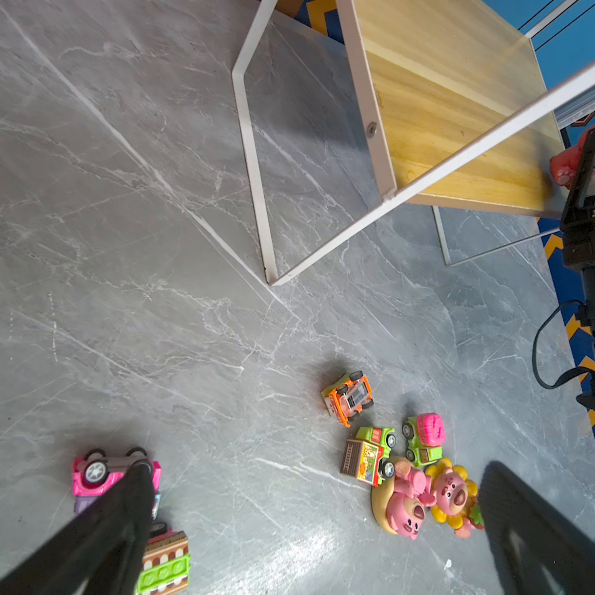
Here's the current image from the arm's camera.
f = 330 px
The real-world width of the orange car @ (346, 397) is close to 2 inches.
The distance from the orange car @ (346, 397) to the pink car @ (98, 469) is 7 inches.
